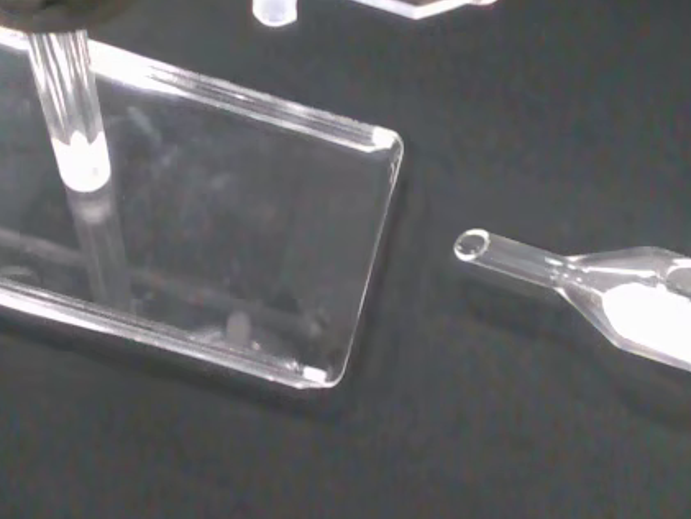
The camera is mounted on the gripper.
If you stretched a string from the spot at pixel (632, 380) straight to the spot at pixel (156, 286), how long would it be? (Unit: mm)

159 millimetres.

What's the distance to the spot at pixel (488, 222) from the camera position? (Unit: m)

0.35 metres.

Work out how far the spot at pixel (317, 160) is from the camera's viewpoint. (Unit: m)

0.35 metres.

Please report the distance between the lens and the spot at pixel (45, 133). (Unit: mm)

337 millimetres.

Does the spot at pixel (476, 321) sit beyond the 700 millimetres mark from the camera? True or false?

False.

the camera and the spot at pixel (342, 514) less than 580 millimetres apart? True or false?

True.

